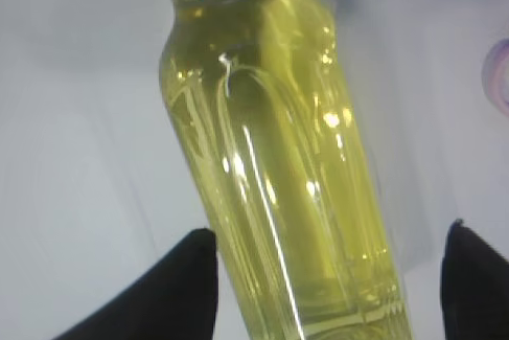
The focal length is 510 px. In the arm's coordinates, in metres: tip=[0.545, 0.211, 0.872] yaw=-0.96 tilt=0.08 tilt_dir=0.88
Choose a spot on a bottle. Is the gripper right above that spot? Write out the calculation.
Bottle: pixel (284, 208)
Going straight down, the gripper lands at: (332, 172)
Offset right in the image ≈ -0.015 m
Offset up in the image ≈ -0.010 m
Image right, in the arm's axes = (cos(yaw), sin(yaw)) = (cos(-0.96), sin(-0.96)) = (0.574, -0.819)
Image up, in the arm's axes = (-sin(yaw), cos(yaw)) = (0.819, 0.574)
Move = offset right × image right + offset up × image up = -0.015 × (0.574, -0.819) + (-0.010) × (0.819, 0.574) = (-0.017, 0.007) m
Goal = tip + move = (0.545, 0.211) + (-0.017, 0.007) = (0.528, 0.218) m
Distance to move = √((-0.017)² + 0.007²) = 0.018 m
Lined up (within 0.02 m)? 0.018 < 0.02, so yes
